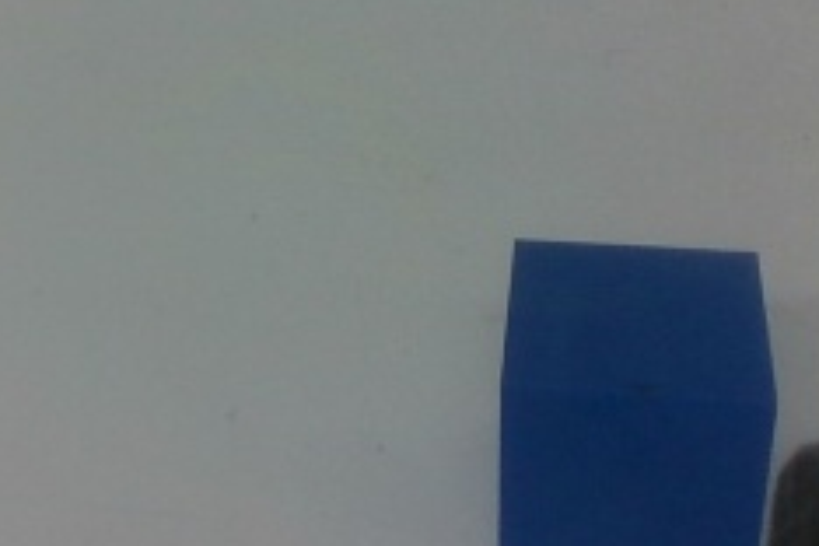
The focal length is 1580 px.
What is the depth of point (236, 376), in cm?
40.0
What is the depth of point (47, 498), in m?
0.366
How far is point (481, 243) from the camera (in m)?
0.440
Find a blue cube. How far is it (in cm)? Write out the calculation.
Pixel: (638, 414)
Edge pixels: (503, 411), (772, 426)
Apparent size = sqrt((772 - 503)^2 + (426 - 411)^2) = 269 px
Physical size: about 5.0 cm
Distance from the camera = focal length * physical size / apparent size = 1580 * 5.0 / 269 = 29.4 cm
